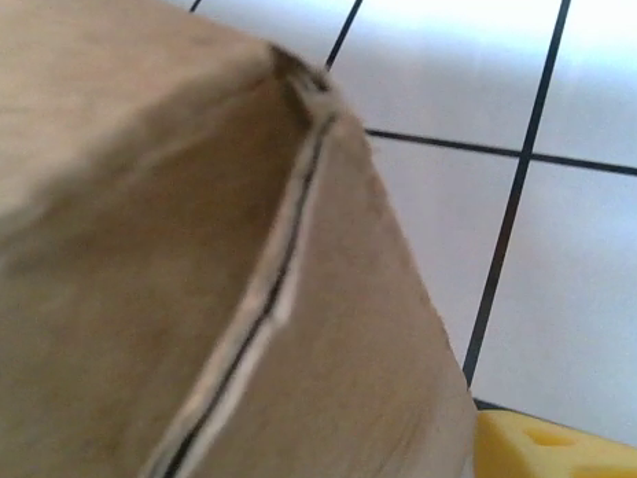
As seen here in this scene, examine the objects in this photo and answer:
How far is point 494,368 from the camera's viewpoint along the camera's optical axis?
0.585ft

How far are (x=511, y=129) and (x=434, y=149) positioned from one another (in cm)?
3.2

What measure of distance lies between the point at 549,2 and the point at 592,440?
0.232 meters

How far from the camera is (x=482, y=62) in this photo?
243 millimetres

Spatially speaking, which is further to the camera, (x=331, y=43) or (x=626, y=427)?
(x=331, y=43)

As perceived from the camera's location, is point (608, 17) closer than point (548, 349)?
No

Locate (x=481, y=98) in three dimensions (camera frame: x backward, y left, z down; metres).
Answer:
(-0.234, -0.070, -0.060)

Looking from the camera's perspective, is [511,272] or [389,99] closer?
[511,272]

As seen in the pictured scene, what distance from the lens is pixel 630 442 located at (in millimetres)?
159

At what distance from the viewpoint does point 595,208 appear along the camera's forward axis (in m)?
0.197

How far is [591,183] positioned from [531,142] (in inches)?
1.12

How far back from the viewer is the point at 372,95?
25.0cm

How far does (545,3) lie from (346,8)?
0.097 m

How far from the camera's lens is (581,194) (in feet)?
0.660

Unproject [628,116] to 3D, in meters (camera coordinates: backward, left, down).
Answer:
(-0.212, -0.121, -0.048)

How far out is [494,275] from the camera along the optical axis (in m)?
0.194

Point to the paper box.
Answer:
(150, 294)

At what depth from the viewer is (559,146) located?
213 millimetres
